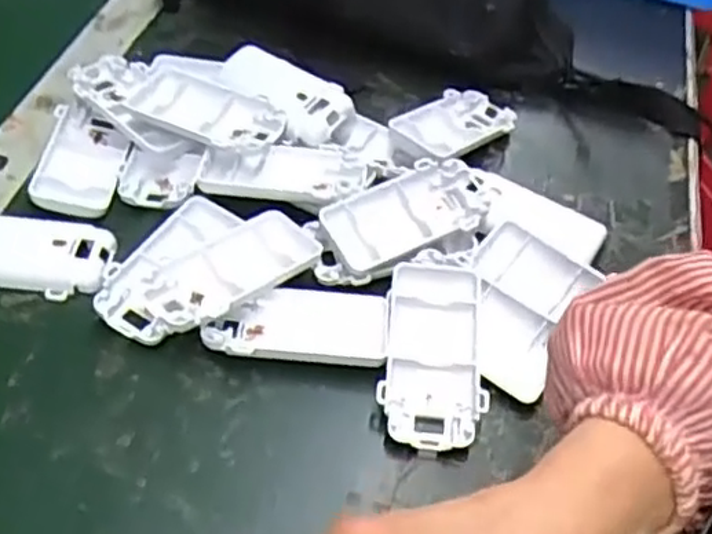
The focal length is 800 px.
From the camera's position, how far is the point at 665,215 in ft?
1.639

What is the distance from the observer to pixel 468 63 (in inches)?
22.15

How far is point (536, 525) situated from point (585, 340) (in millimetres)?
77

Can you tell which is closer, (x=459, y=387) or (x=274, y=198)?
(x=459, y=387)

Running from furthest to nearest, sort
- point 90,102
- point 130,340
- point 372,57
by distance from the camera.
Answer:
point 372,57, point 90,102, point 130,340

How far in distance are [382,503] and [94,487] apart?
0.130m

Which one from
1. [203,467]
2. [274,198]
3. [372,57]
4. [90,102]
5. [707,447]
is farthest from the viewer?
[372,57]

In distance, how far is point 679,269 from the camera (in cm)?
31.7

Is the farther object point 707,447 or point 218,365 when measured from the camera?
point 218,365

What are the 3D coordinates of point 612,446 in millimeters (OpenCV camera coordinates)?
(85, 60, 266)

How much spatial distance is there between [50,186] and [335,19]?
0.236m

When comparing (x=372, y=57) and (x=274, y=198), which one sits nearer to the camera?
(x=274, y=198)

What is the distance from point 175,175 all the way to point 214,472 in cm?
20.2

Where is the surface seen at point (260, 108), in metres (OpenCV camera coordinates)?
(-0.058, -0.096, 0.483)

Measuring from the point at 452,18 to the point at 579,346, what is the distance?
13.21 inches

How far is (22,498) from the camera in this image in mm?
351

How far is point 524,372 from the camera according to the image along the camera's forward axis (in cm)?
43.4

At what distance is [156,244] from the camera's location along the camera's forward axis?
1.412 ft

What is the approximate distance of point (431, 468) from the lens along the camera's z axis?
0.378 meters

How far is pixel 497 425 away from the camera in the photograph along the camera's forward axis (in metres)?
0.394

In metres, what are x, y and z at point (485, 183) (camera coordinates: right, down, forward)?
(0.078, -0.050, 0.480)

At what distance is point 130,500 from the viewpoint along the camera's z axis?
0.353 metres

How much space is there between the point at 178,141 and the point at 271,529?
0.790 feet
